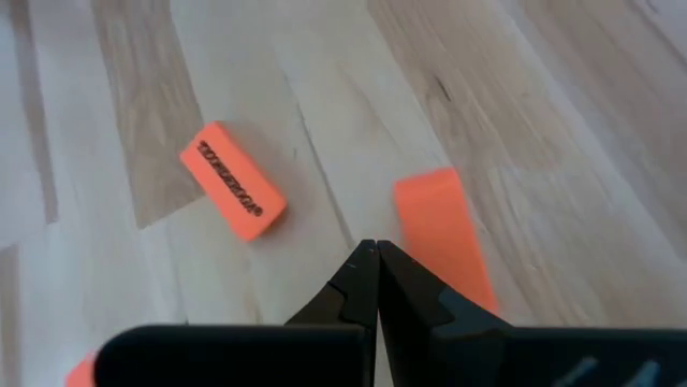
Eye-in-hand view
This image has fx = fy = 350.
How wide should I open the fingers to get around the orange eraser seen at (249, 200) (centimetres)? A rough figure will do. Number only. 2
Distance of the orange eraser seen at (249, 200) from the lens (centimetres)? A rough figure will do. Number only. 13
